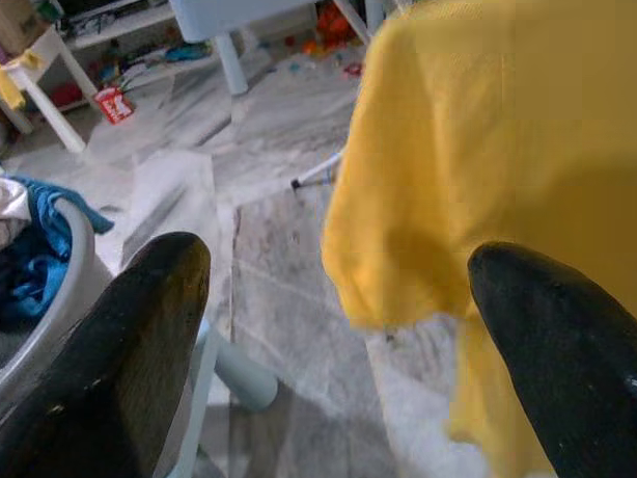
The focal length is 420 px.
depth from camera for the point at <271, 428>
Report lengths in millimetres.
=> 797 mm
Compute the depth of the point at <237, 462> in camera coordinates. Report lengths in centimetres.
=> 77.3 cm
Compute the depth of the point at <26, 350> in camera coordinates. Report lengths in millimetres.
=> 310 mm
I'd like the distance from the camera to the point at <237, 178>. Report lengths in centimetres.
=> 133.6 cm
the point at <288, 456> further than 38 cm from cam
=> yes
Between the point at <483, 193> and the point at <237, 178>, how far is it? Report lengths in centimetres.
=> 126.5 cm
